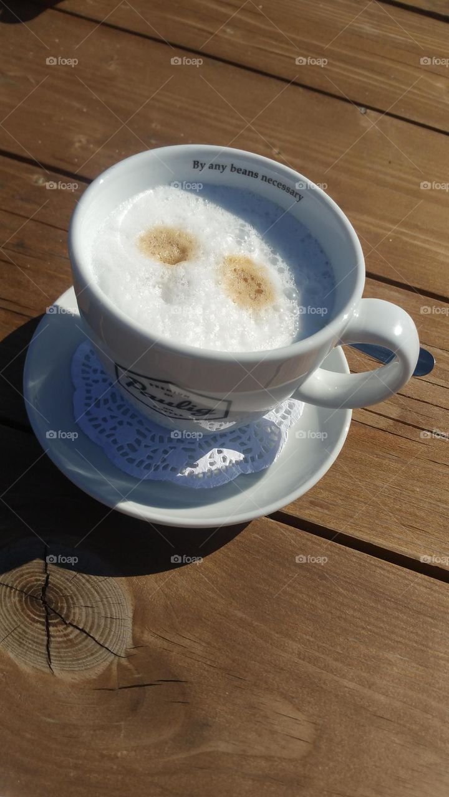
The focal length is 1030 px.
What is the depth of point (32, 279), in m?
0.472
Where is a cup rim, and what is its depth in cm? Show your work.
Position in the image: (202, 352)
Opposite edges: (70, 225), (355, 304)
Size in the image = √((355 − 70)² + (304 − 225)²) = 296 px
Real size ≈ 10.3 cm
Distance = focal length × real size / size in the image = 1030 × 10.3 / 296 = 35.8 cm
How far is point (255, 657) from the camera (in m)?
0.388
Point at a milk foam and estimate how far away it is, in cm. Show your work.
Position in the image: (198, 276)
Opposite edges: (99, 230), (304, 318)
Size in the image = √((304 − 99)² + (318 − 230)²) = 223 px
Real size ≈ 8.2 cm
Distance = focal length × real size / size in the image = 1030 × 8.2 / 223 = 37.9 cm
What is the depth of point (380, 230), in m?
0.522
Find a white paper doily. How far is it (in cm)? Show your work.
Position in the image: (167, 444)
Opposite edges: (74, 409), (274, 460)
Size in the image = √((274 − 74)² + (460 − 409)²) = 206 px
Real size ≈ 8.2 cm
Distance = focal length × real size / size in the image = 1030 × 8.2 / 206 = 41.0 cm
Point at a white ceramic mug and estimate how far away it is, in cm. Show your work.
Position in the image: (236, 373)
Opposite edges: (71, 225), (402, 386)
Size in the image = √((402 − 71)² + (386 − 225)²) = 368 px
Real size ≈ 13.4 cm
Distance = focal length × real size / size in the image = 1030 × 13.4 / 368 = 37.5 cm
